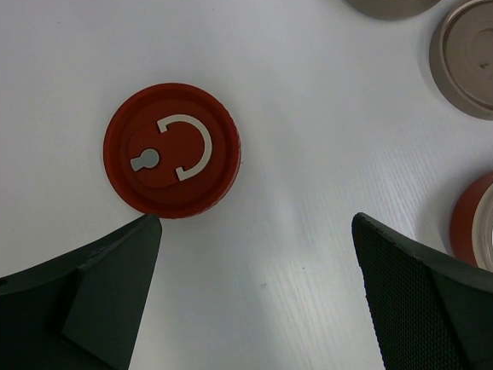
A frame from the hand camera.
Check whether the red lid @ column 171, row 153 measures more than 8 cm from side to side.
Yes
how far is it the brown lid @ column 474, row 47 to the red lid @ column 171, row 153
28.0 cm
